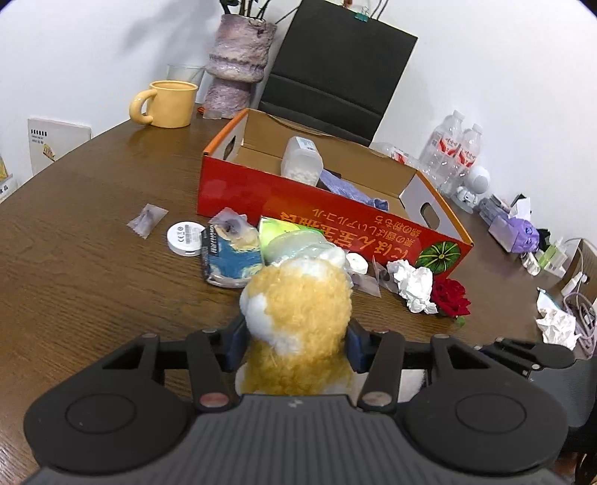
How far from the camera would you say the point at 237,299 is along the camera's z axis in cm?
22.2

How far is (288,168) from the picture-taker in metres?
0.348

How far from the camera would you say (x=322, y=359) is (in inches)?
4.53

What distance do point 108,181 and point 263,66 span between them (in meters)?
0.432

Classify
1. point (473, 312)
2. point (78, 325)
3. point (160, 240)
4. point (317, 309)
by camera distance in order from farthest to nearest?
1. point (473, 312)
2. point (160, 240)
3. point (78, 325)
4. point (317, 309)

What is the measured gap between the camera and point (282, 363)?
11.3 centimetres

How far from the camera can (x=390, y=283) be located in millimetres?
295

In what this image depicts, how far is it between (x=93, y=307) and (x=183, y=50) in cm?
69.5

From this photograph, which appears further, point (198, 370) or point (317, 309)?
point (317, 309)

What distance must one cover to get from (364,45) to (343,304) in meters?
0.551

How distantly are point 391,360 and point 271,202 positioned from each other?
21.4 cm

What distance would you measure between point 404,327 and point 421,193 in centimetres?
27.8

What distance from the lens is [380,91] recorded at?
490 mm

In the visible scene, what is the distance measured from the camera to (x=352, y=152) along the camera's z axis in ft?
1.494

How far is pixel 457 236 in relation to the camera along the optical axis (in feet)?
1.086

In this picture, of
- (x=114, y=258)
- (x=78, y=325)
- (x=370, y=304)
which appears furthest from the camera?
(x=370, y=304)

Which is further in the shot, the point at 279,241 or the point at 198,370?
the point at 279,241

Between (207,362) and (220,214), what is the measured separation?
0.646 feet

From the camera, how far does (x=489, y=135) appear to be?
1.968 feet

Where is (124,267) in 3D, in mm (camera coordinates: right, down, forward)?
(-145, 15, 203)

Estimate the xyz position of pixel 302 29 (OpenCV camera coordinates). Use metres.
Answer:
(0.012, -0.439, 0.427)

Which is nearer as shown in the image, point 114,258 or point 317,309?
point 317,309

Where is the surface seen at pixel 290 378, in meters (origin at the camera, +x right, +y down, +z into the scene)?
(-0.003, 0.056, 0.113)
